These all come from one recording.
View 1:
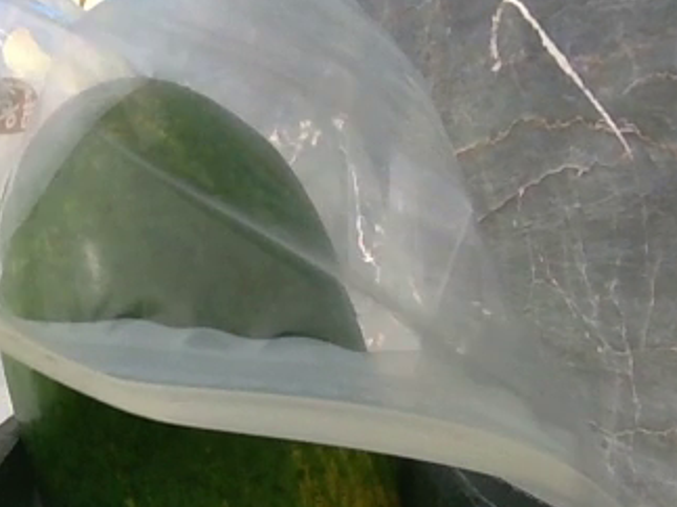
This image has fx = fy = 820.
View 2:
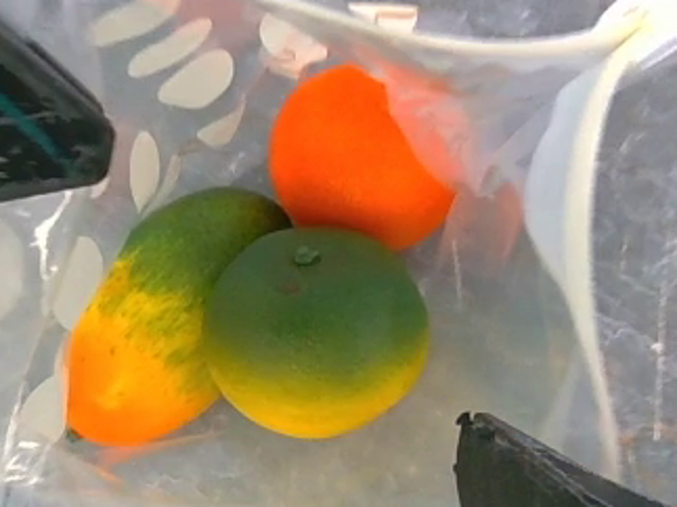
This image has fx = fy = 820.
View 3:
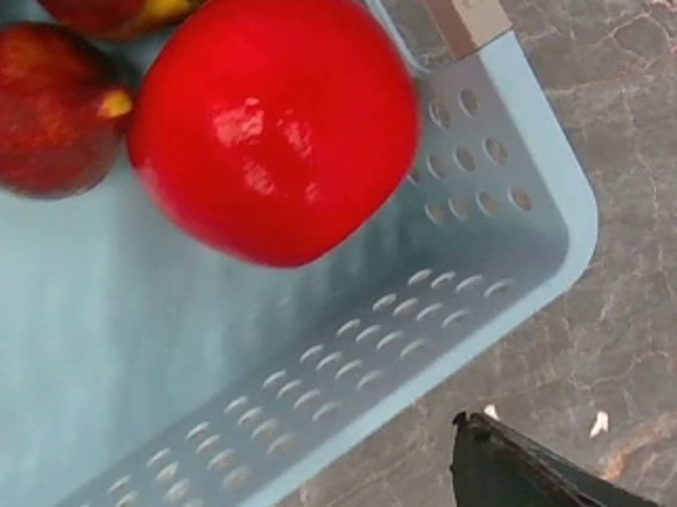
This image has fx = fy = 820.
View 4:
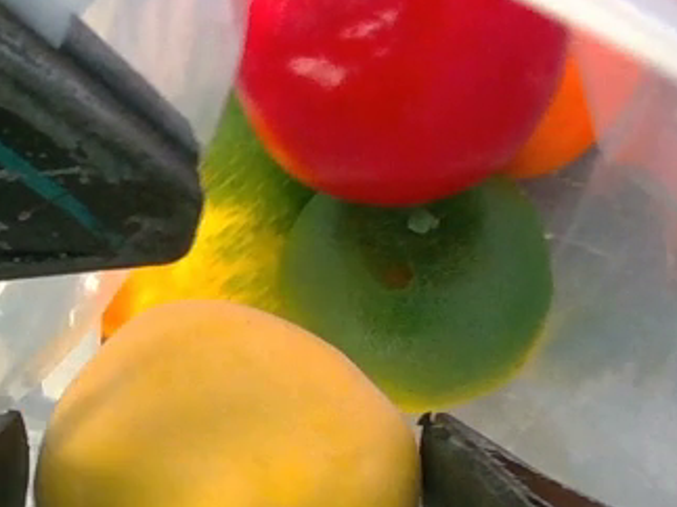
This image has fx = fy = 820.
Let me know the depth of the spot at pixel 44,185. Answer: ~3.0 inches.
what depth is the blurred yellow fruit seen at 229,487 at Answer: ~4.3 inches.
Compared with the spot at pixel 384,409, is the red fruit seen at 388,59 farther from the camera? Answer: Yes.
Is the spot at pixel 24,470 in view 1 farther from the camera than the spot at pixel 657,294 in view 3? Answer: No.
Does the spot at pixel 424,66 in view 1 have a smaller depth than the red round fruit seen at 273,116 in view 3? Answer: No.
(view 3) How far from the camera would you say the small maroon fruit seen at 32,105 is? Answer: ~8.5 inches.
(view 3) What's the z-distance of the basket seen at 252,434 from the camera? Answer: ~8.7 inches.
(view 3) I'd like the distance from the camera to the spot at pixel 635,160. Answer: ~13.2 inches.
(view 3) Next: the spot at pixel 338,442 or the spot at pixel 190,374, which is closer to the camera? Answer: The spot at pixel 338,442.
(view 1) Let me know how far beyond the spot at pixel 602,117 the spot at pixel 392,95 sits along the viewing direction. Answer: ~2.7 inches.
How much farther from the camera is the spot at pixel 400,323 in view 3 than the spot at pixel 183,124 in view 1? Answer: 4.7 inches.
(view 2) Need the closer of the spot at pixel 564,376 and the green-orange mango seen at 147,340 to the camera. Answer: The green-orange mango seen at 147,340.
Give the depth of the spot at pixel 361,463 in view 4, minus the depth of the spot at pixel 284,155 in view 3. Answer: -3.5 inches.
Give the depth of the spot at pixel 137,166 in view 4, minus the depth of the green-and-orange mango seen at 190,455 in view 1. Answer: -1.2 inches.
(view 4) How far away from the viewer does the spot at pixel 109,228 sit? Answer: ~3.4 inches.
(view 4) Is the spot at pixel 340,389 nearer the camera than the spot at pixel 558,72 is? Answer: Yes.
